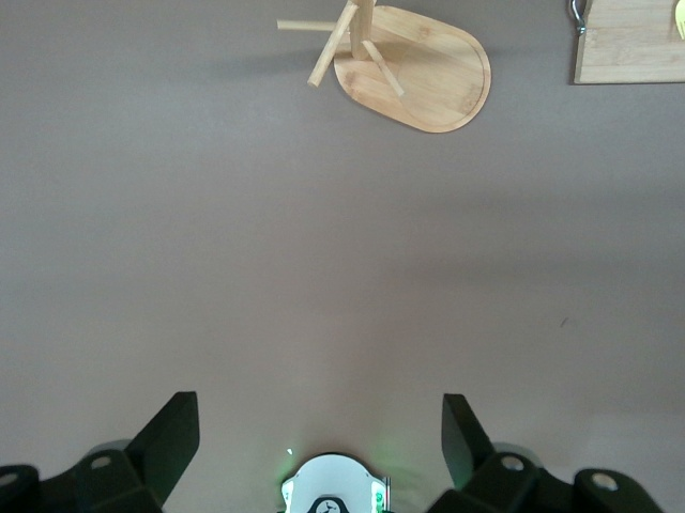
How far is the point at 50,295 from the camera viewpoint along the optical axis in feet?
2.228

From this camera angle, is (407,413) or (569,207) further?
(407,413)

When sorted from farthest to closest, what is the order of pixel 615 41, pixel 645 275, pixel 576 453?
pixel 576 453
pixel 645 275
pixel 615 41

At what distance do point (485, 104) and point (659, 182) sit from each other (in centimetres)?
28.6

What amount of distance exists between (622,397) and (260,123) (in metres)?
0.742

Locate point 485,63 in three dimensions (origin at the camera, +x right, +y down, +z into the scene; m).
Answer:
(0.190, -0.269, 0.561)

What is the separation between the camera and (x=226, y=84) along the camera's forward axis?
587 millimetres

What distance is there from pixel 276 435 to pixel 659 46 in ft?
2.715

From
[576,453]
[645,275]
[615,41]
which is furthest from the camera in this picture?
[576,453]

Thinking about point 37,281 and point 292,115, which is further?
point 37,281

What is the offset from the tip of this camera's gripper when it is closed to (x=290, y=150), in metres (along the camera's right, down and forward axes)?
(-0.071, -0.225, 0.444)

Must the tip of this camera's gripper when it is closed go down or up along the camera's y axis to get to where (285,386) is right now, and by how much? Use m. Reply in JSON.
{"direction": "down", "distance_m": 0.153}

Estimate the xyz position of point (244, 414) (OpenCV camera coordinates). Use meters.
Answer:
(-0.179, 0.271, 0.730)

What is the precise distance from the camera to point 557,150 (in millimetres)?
598

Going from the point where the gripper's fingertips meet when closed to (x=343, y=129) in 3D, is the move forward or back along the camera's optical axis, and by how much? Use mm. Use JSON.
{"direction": "forward", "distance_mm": 435}

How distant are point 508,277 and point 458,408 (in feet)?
1.837

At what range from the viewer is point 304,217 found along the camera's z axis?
0.634 m

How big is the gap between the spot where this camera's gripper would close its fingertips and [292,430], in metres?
0.626

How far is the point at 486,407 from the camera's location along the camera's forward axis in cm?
71.3

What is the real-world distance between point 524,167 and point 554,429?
460 mm

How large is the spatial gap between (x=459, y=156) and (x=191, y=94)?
39.8cm

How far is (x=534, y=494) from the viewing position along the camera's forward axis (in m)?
0.097

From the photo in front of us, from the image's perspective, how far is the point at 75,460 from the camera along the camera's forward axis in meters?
0.767

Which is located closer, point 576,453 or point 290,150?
point 290,150

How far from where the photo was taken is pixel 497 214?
62.5cm

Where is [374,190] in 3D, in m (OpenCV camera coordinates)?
(0.042, -0.105, 0.621)

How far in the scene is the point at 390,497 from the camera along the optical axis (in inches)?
30.32
